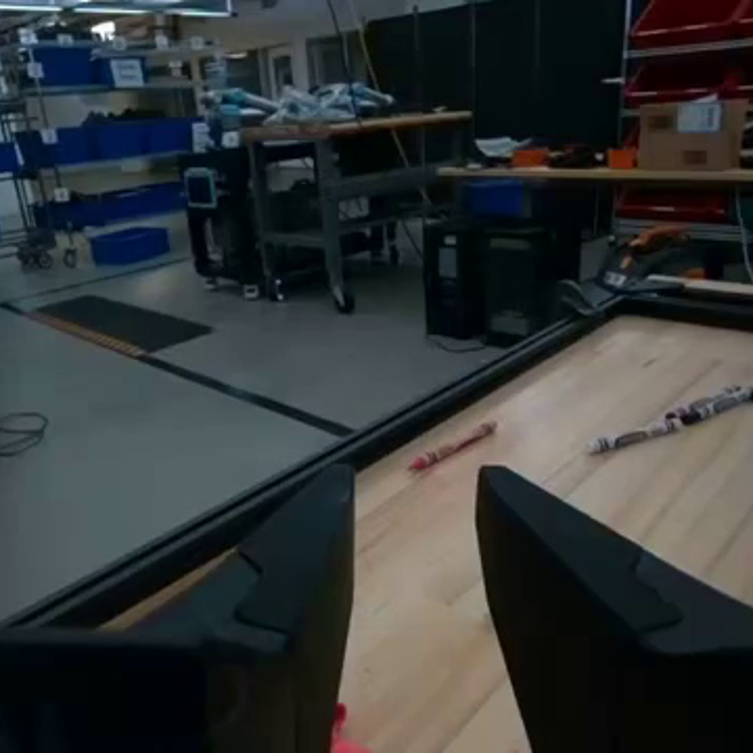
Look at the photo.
**Question:** does the gripper need to shift right to line up with the red crayon at pixel (484, 431)
Answer in JSON.
**Answer:** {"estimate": true}

**Question:** Distance the end effector must still advance to draw level with the red crayon at pixel (484, 431)? Give it in centimeters. Roughly is fine. Answer in JSON.
**Answer:** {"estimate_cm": 38}

